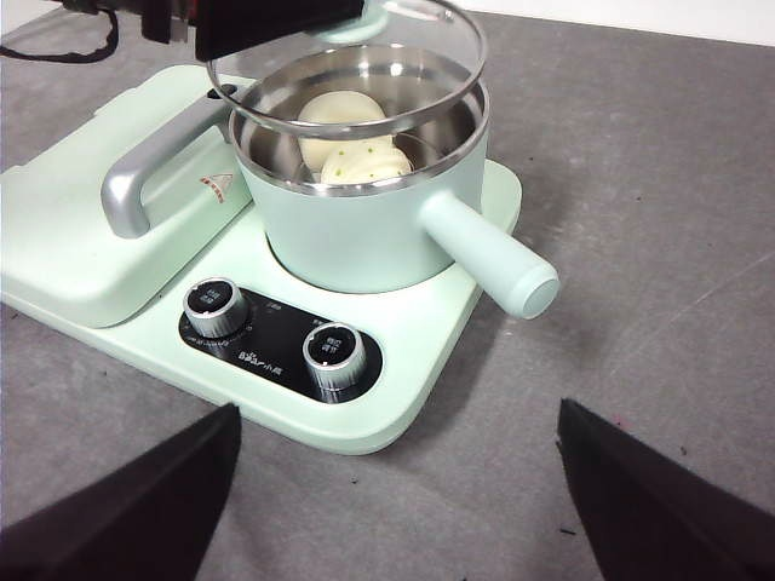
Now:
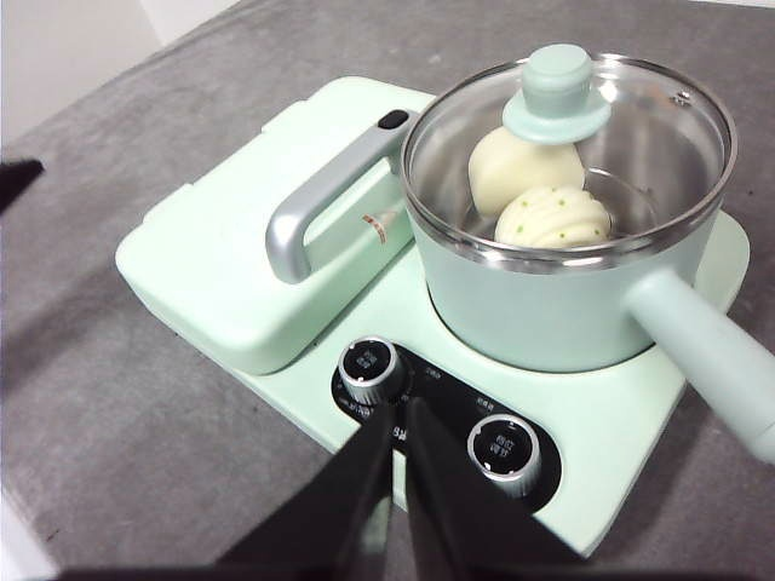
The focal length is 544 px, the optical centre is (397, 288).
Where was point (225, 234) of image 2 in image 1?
[60, 203]
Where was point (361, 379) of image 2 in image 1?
[206, 312]
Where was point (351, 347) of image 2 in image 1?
[195, 289]
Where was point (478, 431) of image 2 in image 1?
[312, 338]
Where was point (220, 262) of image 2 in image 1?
[57, 227]
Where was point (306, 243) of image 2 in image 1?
[144, 203]
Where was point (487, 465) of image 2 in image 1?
[320, 361]
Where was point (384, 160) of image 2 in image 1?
[216, 127]
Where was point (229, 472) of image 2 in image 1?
[81, 432]
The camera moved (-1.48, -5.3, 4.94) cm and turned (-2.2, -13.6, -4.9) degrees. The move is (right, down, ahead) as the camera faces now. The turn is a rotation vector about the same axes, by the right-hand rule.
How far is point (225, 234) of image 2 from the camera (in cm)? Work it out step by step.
In image 1: (60, 203)
Lens distortion: small
Without the rotation = (60, 203) rotated by (2.2, 13.6, 4.9) degrees = (225, 171)
Disparity in y = 171 - 234 = -63 px
Pixels from centre = 171 - 288 = -117 px
Depth = (focal length * move down - pixels from centre * move ahead) / disparity = (544 * (-5.3) - (-117) * 4.94) / (-63) = (-2883.2 - (-577.98)) / (-63) = -2305.22 / (-63) = 36.6 cm
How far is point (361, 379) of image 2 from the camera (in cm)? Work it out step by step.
In image 1: (206, 312)
Lens distortion: small
Without the rotation = (206, 312) rotated by (2.2, 13.6, 4.9) degrees = (342, 280)
Disparity in y = 280 - 379 = -99 px
Pixels from centre = 280 - 288 = -8 px
Depth = (focal length * move down - pixels from centre * move ahead) / disparity = (544 * (-5.3) - (-8) * 4.94) / (-99) = (-2883.2 - (-39.52)) / (-99) = -2843.68 / (-99) = 28.7 cm
